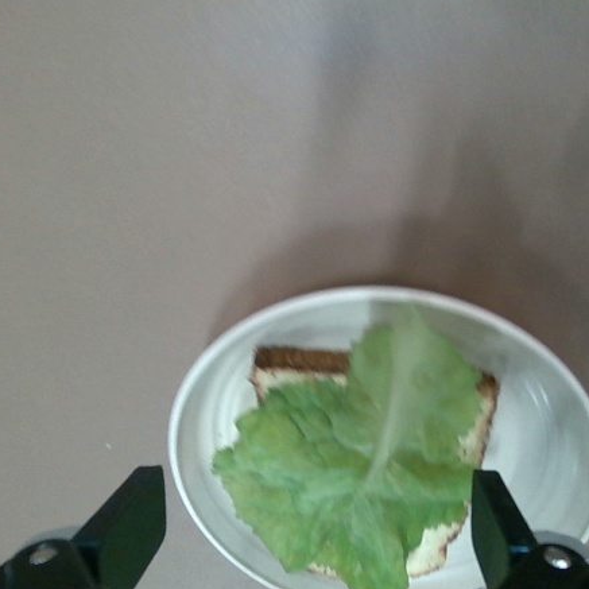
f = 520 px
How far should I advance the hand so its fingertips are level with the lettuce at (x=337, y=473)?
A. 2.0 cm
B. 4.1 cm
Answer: B. 4.1 cm
